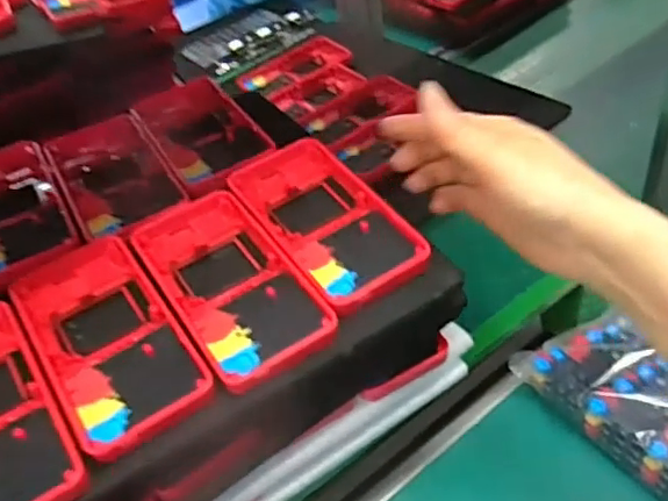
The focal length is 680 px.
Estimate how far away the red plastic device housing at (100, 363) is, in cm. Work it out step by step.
Edge pixels: (60, 255), (159, 432)
True span ≈ 10.1 cm
Apparent span = sqrt((159 - 60)^2 + (432 - 255)^2) = 203 px
Depth = focal length * true span / apparent span = 680 * 10.1 / 203 = 33.8 cm
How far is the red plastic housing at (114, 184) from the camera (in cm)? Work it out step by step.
Edge pixels: (93, 124), (139, 222)
True span ≈ 6.7 cm
Apparent span = sqrt((139 - 93)^2 + (222 - 124)^2) = 108 px
Depth = focal length * true span / apparent span = 680 * 6.7 / 108 = 42.2 cm
